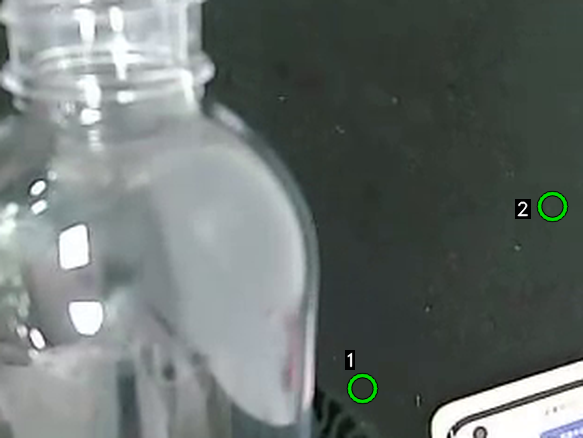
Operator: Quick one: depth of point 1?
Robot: approximately 24.9 cm
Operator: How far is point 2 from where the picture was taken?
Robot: approximately 27.3 cm
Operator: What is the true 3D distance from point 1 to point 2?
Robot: approximately 8.3 cm
